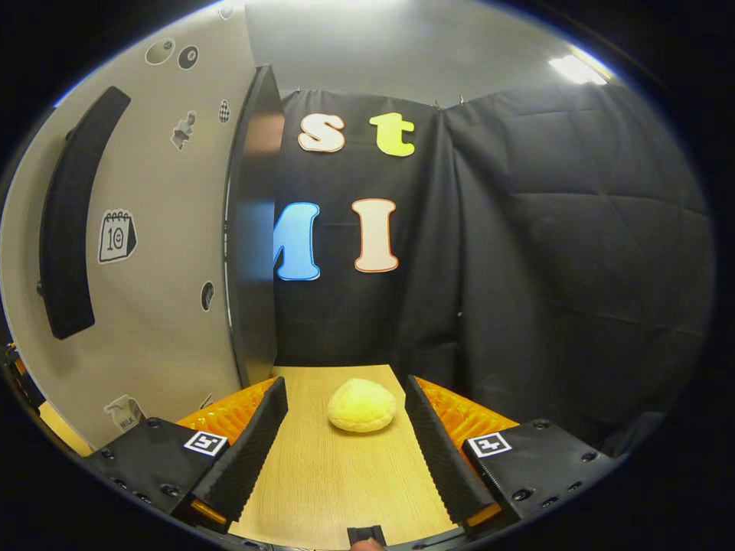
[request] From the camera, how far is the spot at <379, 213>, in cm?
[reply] Somewhere near 86.0 centimeters.
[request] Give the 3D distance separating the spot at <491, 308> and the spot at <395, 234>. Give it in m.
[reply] roughly 0.452 meters
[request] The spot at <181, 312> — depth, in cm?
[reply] Roughly 19.5 centimeters from the viewpoint.
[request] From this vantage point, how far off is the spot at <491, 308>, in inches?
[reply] The depth is 28.8 inches.
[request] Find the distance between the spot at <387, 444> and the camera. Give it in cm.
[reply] Approximately 41.8 centimeters.
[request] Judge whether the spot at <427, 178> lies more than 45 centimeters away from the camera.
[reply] yes
